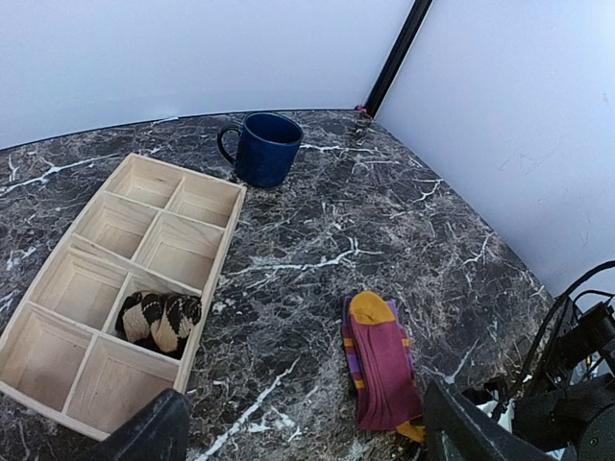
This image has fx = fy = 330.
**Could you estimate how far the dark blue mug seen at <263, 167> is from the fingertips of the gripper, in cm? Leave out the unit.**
39.5

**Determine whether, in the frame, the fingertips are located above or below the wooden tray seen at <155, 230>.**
below

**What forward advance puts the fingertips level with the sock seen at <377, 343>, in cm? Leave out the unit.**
20.5

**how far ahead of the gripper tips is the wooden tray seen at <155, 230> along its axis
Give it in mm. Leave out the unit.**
236

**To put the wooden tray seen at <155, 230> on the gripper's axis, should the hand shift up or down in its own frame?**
down

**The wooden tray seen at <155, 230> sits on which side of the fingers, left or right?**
left

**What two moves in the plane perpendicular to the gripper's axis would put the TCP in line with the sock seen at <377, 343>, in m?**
right 0.084, down 0.170

